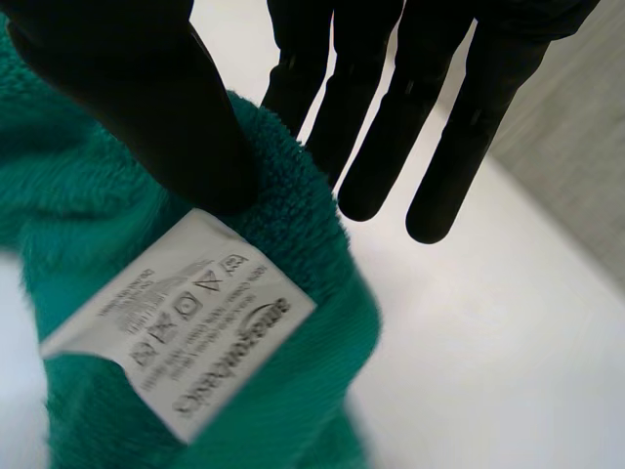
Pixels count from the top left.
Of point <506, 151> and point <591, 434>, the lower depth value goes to point <591, 434>.
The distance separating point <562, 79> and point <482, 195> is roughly 20.0 centimeters.
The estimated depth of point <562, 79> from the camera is 52.6 centimeters.
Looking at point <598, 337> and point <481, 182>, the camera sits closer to point <598, 337>.
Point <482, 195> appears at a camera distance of 51.5 centimeters.
